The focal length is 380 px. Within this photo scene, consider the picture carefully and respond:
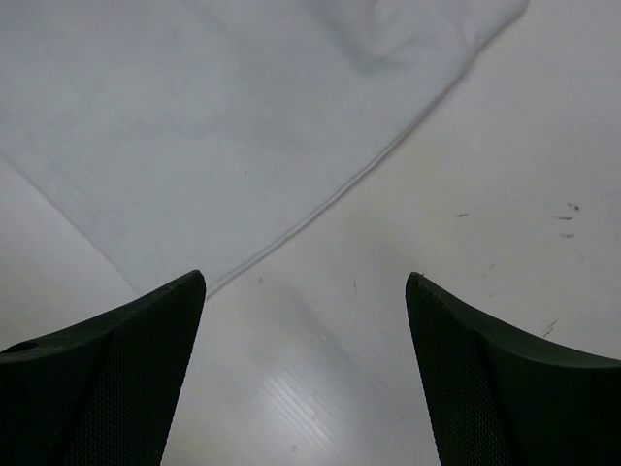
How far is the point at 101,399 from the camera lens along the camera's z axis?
79 mm

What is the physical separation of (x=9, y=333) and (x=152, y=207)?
0.486 feet

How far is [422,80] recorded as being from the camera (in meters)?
0.275

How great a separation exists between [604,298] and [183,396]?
0.343m

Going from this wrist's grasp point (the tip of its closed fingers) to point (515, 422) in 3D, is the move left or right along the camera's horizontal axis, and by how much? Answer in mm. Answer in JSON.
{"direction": "right", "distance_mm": 40}

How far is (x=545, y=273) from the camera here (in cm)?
29.5

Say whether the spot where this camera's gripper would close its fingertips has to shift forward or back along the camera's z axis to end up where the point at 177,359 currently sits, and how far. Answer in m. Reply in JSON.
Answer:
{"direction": "back", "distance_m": 0.030}

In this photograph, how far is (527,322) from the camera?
0.300 meters

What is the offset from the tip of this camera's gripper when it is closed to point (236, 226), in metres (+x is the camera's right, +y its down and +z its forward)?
(-0.056, -0.022, 0.133)

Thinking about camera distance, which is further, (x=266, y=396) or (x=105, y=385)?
(x=266, y=396)

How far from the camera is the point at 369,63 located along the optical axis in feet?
0.890

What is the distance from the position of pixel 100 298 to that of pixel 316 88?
0.735ft

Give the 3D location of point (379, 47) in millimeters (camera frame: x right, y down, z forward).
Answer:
(43, -131, 270)

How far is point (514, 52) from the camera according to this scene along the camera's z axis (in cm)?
27.5

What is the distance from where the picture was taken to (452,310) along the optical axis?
0.102 m

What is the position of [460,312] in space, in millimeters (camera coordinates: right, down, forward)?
(37, 22, 100)

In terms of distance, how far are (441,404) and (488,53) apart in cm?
26.1

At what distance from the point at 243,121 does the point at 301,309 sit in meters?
0.145

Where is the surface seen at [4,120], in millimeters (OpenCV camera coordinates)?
(-224, -78, 268)

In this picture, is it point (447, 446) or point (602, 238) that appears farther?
point (602, 238)

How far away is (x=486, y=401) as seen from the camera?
76 mm

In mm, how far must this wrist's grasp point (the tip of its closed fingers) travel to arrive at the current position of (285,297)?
146

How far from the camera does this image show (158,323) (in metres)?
0.106

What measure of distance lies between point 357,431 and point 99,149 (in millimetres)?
292
